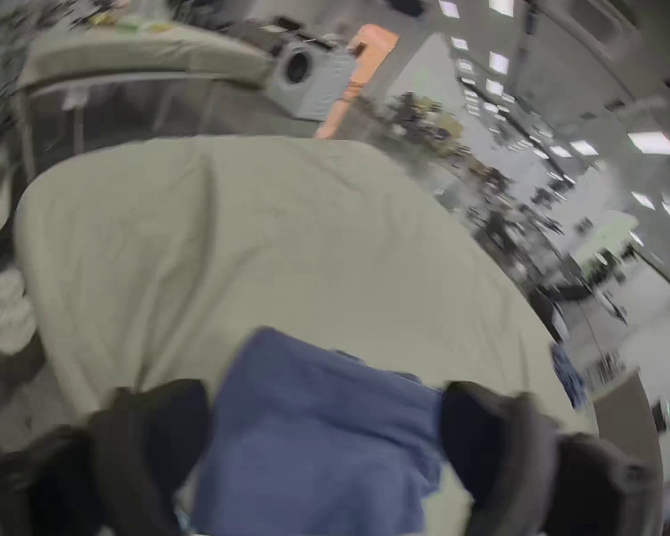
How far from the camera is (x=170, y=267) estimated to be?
0.797 feet

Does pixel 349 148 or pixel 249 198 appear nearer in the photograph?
pixel 249 198

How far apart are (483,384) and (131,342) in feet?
1.735

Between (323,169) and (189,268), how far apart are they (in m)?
0.490

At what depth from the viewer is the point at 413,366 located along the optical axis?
0.335 metres

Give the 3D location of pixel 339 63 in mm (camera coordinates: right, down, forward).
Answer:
(60, -1984, 1928)

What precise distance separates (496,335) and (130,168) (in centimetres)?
84.4

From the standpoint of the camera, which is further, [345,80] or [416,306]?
[345,80]

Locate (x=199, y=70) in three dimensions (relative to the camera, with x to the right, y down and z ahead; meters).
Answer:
(-0.557, -0.828, 0.741)

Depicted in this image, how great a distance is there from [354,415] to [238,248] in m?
0.247

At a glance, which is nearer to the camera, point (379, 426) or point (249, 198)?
point (379, 426)

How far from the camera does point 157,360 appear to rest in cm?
17.9

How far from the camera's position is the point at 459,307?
0.524 m

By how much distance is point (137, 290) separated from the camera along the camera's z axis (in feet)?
0.672

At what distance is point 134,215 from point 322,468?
345mm

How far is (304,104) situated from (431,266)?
2.271 metres

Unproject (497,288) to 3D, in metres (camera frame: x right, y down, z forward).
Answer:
(0.573, 0.073, 0.773)

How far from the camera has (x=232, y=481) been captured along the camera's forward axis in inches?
4.30

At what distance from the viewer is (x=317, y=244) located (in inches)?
16.30

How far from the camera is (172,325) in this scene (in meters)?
0.207

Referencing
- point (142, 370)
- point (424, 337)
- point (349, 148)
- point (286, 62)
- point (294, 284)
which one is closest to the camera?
point (142, 370)

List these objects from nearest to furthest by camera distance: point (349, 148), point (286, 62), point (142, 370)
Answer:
point (142, 370), point (349, 148), point (286, 62)

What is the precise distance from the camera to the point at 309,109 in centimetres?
222.6
